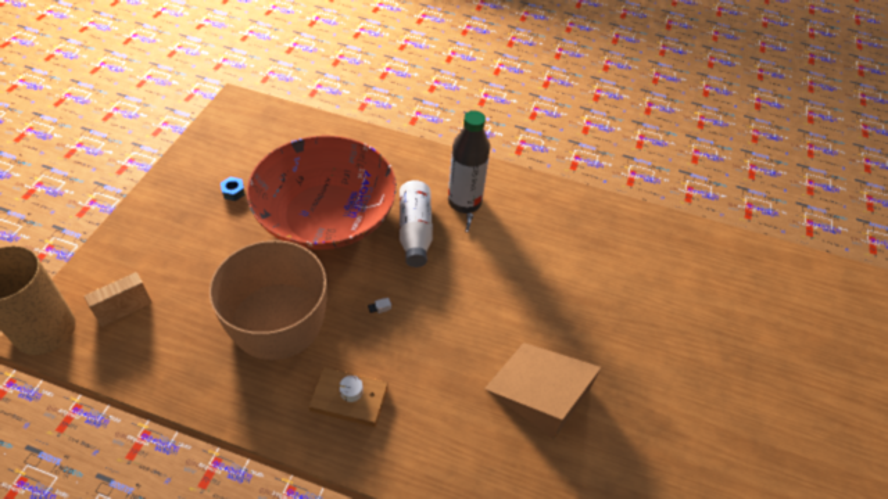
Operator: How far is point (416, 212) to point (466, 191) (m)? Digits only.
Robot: 0.09
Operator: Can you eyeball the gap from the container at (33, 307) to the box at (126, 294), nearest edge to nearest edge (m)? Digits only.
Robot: 0.02
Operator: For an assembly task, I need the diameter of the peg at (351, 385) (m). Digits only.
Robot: 0.03
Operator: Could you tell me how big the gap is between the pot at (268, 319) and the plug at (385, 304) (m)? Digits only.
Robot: 0.06
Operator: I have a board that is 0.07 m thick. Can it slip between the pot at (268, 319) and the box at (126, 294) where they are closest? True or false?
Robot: true
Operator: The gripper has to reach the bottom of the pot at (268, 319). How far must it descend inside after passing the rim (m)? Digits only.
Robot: 0.08
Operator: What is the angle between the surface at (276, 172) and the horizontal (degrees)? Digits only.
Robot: 54
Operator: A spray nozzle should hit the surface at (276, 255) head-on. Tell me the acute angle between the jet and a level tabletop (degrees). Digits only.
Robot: 5
